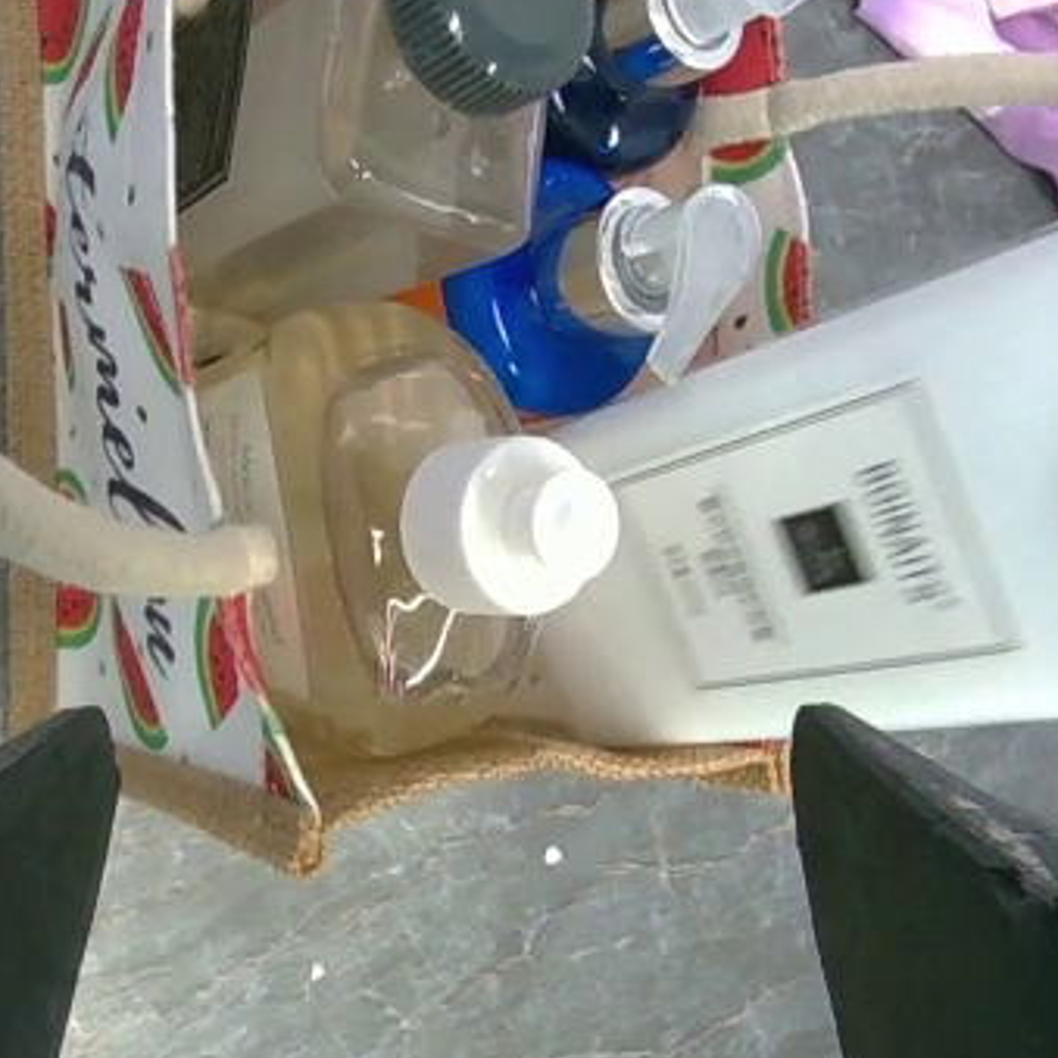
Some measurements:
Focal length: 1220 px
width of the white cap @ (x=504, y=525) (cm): 3.6
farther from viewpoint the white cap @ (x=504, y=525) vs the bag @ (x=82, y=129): bag
